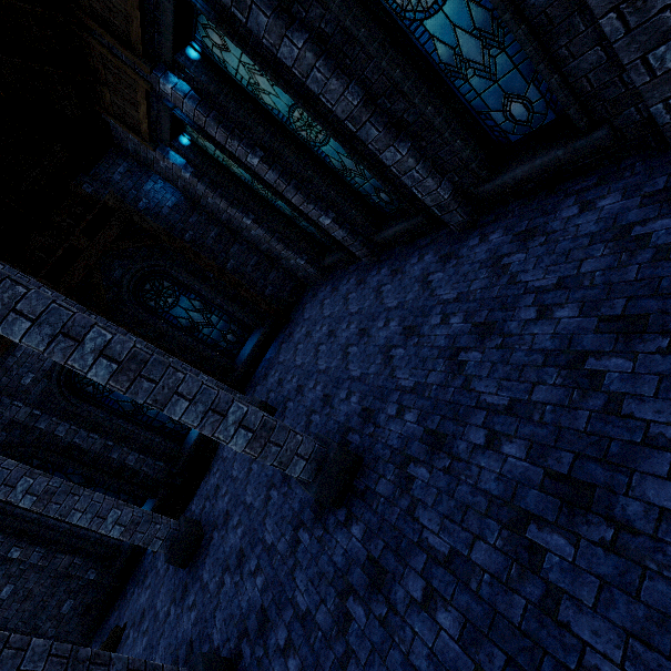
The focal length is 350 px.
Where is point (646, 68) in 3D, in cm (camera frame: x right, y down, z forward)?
(274, -235, 309)

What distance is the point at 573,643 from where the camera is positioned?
222 cm

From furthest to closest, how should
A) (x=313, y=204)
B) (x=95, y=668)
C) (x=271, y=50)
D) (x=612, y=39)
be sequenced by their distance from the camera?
(x=313, y=204)
(x=271, y=50)
(x=95, y=668)
(x=612, y=39)

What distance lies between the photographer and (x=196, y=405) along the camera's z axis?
4001 millimetres

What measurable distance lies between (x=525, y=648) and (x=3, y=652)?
465 centimetres

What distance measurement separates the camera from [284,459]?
442cm

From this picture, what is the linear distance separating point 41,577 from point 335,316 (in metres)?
10.4

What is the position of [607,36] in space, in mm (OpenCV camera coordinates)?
(2364, -2605, 3052)

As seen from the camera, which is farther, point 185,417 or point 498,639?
point 185,417

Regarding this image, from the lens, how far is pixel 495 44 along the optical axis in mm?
3937

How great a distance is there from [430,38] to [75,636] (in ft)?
50.7

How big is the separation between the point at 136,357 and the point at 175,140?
739cm

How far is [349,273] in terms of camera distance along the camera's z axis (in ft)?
32.1

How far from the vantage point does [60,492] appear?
6.70 metres

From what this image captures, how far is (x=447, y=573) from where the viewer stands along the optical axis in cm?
309

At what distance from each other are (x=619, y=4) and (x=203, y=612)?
9167 mm

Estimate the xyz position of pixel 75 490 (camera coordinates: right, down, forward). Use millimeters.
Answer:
(-5024, 3005, 6926)

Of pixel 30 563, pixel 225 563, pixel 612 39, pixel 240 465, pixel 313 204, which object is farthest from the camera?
pixel 30 563

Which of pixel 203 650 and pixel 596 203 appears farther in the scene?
pixel 203 650

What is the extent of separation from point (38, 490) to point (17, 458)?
4.40 metres

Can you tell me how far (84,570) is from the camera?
9.88 meters

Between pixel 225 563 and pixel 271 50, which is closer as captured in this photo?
pixel 271 50

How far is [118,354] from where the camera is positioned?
12.1 feet
